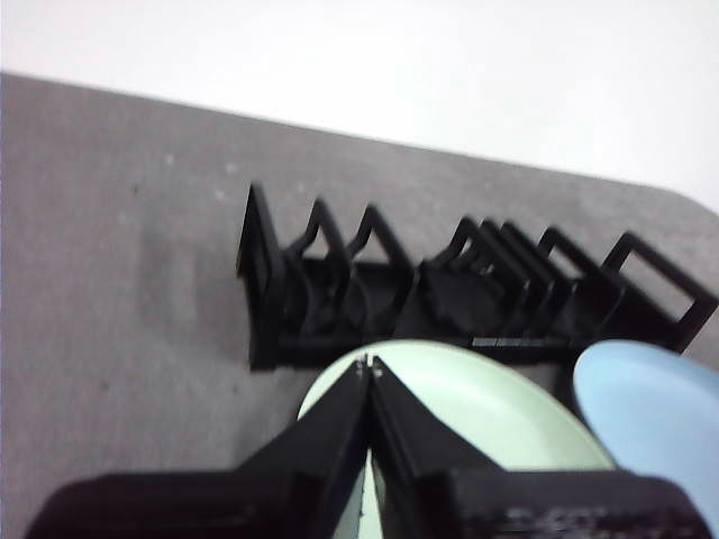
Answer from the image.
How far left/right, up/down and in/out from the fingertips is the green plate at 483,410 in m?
right: 0.082 metres, down: 0.148 metres and forward: 0.190 metres

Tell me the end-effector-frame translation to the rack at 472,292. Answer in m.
right: 0.091 metres, down: 0.103 metres and forward: 0.297 metres

